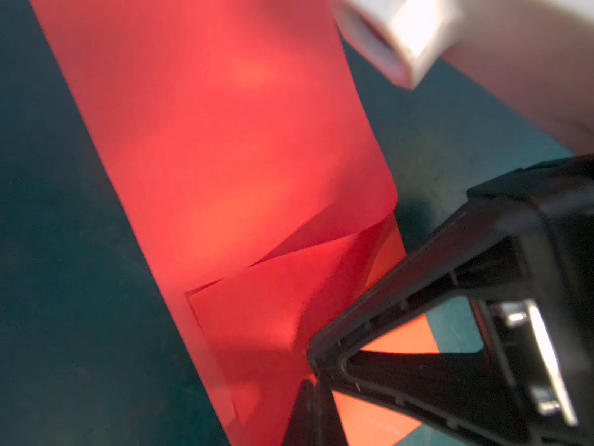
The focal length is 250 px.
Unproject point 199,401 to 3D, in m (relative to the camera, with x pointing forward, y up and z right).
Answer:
(0.090, -0.061, -0.035)

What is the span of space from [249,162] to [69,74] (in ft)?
0.19

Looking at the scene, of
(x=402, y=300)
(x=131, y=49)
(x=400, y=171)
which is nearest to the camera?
(x=402, y=300)

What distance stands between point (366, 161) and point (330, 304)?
0.06 m

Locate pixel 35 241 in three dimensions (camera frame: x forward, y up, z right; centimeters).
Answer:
(8.1, -0.5, -7.9)

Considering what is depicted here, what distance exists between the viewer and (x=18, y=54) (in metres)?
0.08

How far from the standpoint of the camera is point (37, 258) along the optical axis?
8.1 centimetres

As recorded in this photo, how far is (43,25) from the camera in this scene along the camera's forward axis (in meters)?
0.08

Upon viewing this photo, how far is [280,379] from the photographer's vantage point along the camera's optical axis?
0.316 ft

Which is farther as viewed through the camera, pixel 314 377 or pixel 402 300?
pixel 314 377

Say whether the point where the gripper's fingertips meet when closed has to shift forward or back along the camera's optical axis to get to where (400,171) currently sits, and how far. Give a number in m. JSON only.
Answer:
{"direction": "forward", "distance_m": 0.021}

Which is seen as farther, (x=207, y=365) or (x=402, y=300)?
(x=207, y=365)

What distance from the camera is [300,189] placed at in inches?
3.95

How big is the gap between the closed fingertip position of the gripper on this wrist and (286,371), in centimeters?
1.1

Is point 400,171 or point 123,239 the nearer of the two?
point 123,239

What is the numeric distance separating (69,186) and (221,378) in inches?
3.06

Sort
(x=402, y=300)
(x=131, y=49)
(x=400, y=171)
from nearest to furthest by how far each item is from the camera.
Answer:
(x=402, y=300), (x=131, y=49), (x=400, y=171)

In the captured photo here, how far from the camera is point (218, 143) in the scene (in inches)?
3.69

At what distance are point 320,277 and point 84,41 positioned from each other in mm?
107

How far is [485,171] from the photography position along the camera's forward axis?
0.407 feet

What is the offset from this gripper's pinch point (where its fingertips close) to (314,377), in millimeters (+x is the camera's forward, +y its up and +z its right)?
(8, -4, 1)

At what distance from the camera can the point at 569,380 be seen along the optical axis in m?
0.04

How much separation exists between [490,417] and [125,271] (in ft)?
0.38

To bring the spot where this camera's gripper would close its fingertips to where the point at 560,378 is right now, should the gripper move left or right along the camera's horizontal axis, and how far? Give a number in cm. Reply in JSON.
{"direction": "right", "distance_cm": 4.6}

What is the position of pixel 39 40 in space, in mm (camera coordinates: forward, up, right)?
(84, 51, -77)

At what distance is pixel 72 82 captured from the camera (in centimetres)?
8.5

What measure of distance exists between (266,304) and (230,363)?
0.02 metres
